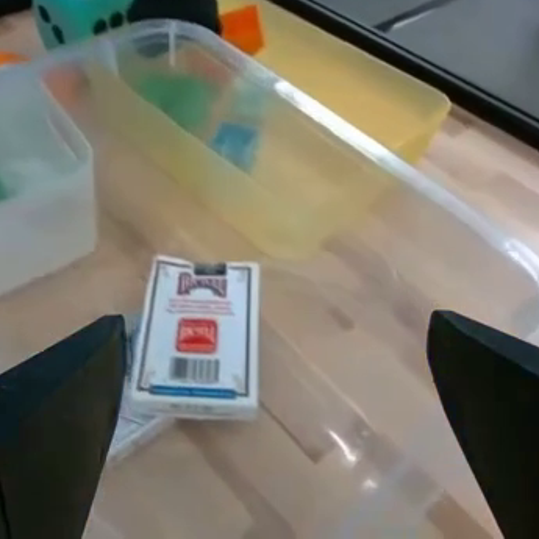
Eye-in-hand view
### State whether the card pack @ (196, 339) appears left or right of the gripper. Tell me briefly.
Left, as far as I can tell.

### Quick check: fingertips to the card pack @ (196, 339), along the approach axis, how far? Tell me briefly.
Approx. 15.0 cm.

